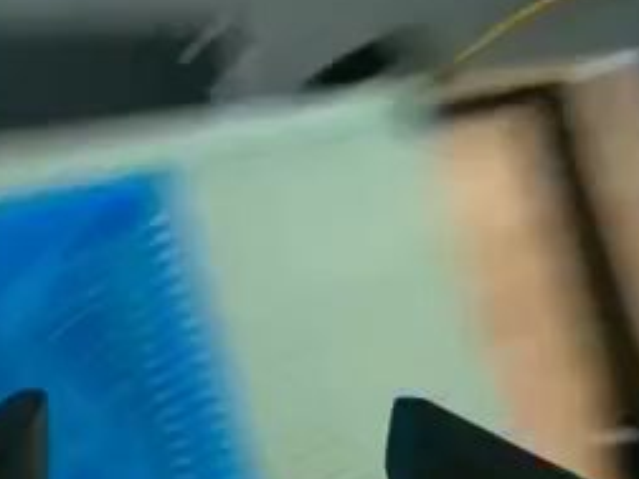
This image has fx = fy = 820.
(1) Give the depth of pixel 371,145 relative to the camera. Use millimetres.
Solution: 504 millimetres
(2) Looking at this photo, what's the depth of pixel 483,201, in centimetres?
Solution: 83 centimetres
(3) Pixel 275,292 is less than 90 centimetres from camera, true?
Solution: Yes
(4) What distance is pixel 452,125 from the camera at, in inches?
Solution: 32 inches
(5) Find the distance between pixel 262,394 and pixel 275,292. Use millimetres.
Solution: 53 millimetres
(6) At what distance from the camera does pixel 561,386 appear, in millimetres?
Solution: 849 millimetres
